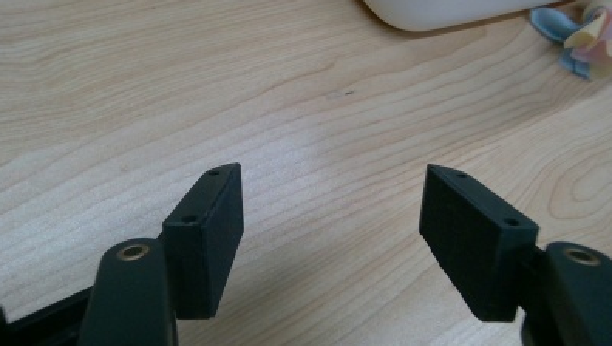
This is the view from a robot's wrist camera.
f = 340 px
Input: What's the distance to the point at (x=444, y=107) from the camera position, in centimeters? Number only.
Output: 19.6
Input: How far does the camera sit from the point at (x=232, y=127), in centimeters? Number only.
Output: 15.8
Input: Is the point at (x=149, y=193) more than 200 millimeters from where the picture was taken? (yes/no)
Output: no
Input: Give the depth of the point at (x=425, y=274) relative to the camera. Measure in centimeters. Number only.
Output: 14.6
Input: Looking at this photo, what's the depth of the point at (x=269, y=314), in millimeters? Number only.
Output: 126
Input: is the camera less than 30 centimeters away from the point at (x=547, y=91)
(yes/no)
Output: yes
